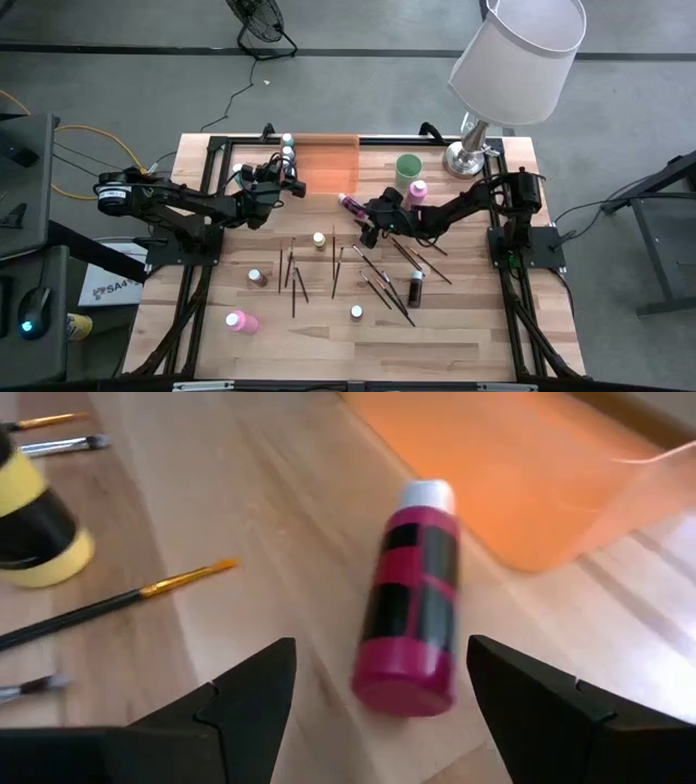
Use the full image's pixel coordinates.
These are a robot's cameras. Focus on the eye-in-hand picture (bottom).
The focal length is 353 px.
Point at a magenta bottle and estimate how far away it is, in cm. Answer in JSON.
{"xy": [412, 611], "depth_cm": 10.9}
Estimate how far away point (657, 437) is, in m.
0.238
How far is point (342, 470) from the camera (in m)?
0.207
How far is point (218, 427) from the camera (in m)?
0.228
